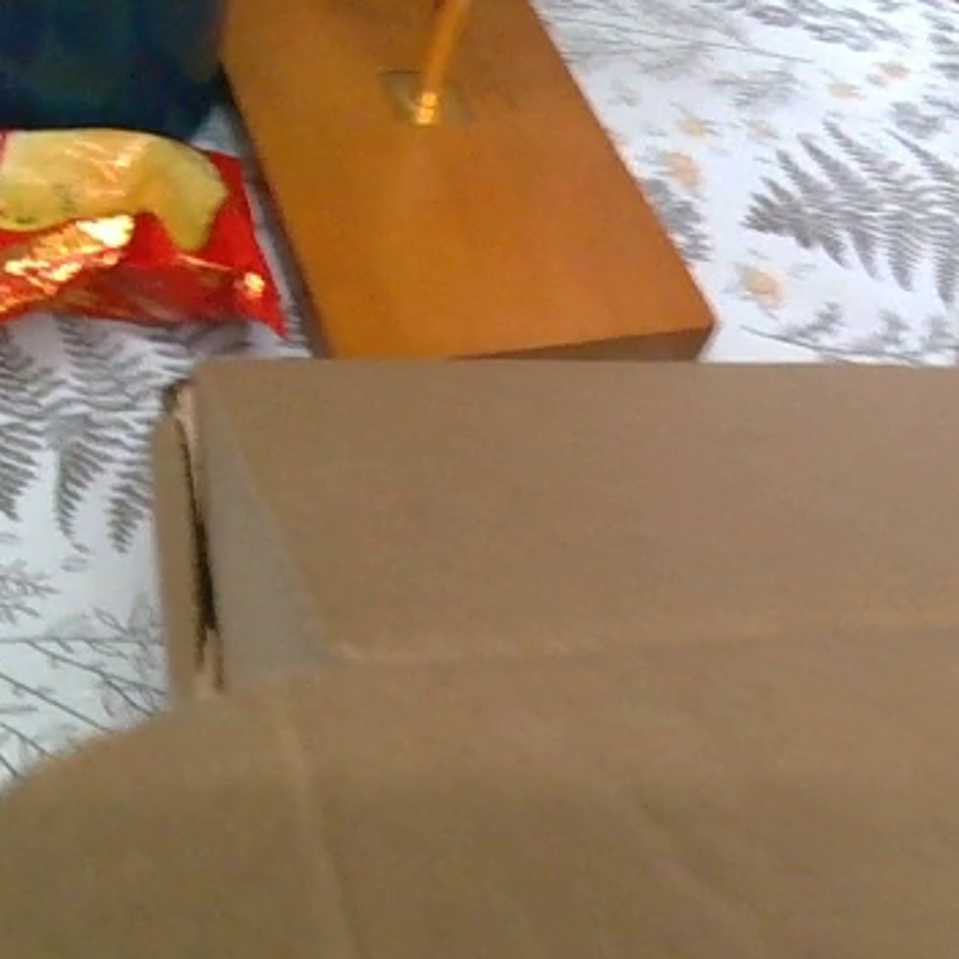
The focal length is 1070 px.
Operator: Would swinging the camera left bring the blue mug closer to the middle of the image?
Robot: yes
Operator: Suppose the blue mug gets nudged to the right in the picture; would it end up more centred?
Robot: yes
